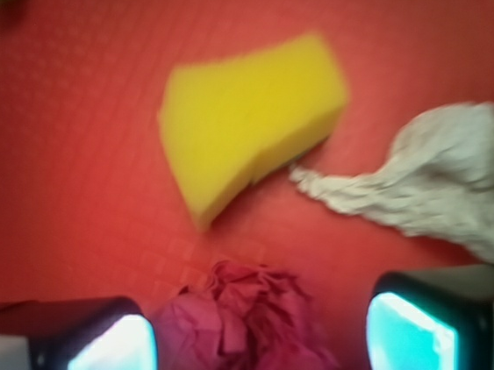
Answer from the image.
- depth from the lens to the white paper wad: 3.7 inches.
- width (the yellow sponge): 1.4 inches.
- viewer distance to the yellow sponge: 3.0 inches.
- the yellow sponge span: 2.2 inches.
